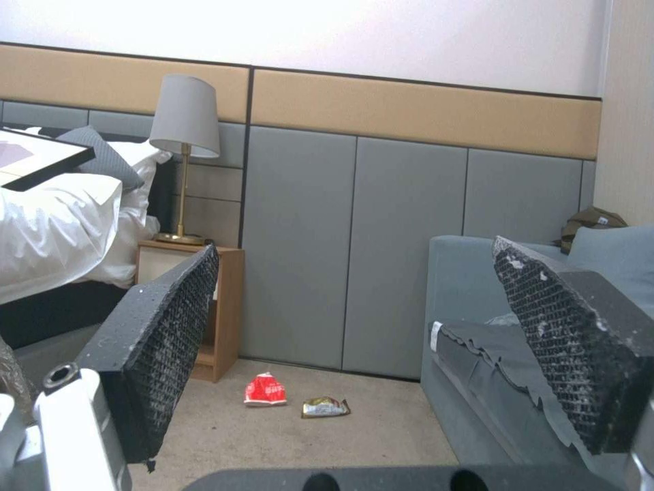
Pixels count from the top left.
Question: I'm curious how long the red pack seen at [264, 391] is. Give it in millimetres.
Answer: 150

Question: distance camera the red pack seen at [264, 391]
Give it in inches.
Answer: 51.5

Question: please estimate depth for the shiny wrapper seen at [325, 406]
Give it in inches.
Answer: 51.2

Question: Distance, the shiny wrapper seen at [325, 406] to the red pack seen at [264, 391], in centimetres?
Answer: 24.6

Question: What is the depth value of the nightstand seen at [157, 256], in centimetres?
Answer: 138.6

